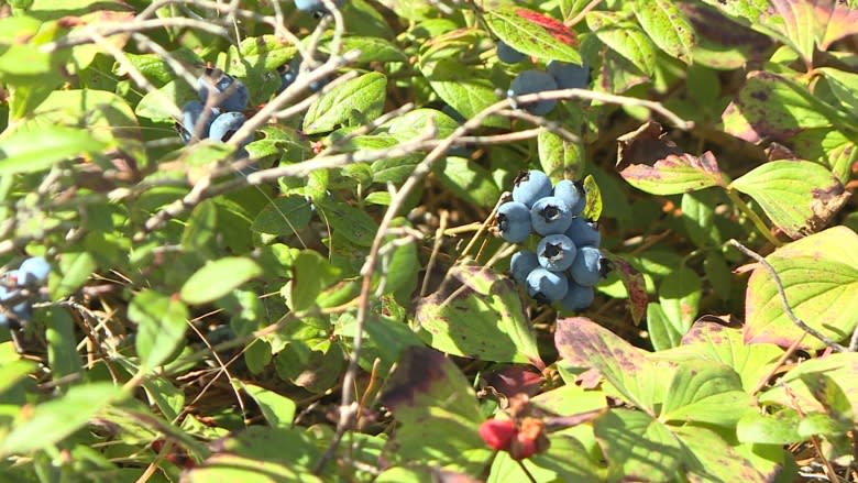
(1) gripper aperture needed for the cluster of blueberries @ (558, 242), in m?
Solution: Probably around 0.018 m.
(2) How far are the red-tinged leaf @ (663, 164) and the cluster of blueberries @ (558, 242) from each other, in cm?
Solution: Best guess: 3.6 cm.
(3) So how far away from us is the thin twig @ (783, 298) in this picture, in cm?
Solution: Maybe 28.2 cm.
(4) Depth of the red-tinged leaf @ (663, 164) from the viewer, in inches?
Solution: That's 12.9 in.
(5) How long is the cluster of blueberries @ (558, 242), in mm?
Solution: It's 28 mm long.
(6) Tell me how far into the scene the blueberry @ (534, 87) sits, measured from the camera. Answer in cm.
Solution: Depth: 32.4 cm.
